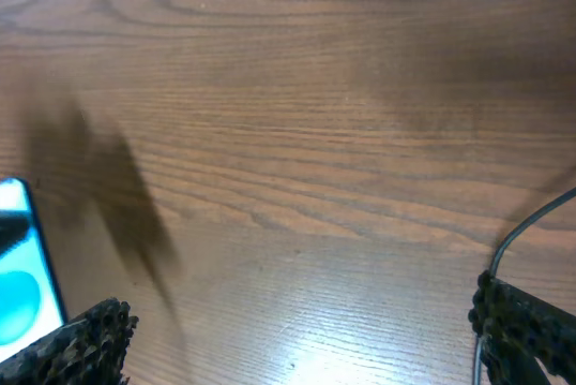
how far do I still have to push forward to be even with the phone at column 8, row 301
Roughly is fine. 14cm
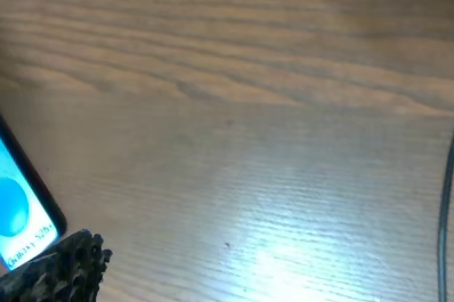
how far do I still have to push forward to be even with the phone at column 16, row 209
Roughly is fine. 20cm
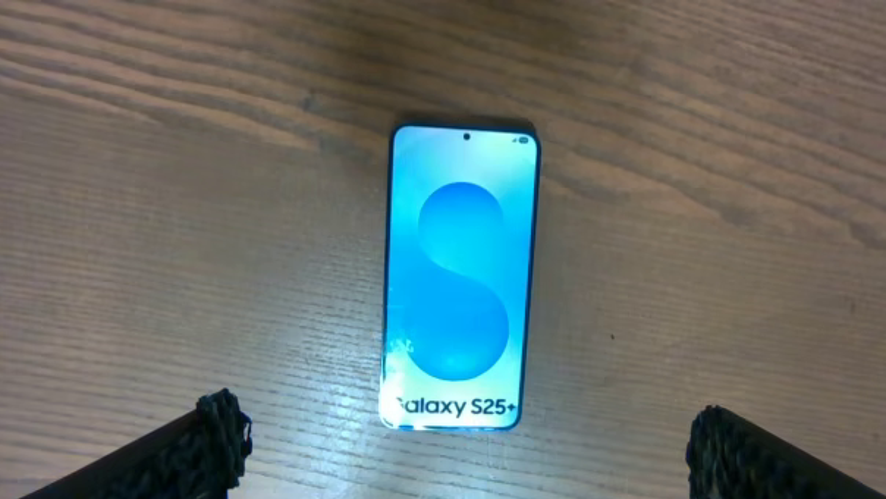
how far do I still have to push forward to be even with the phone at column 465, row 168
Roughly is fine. 16cm
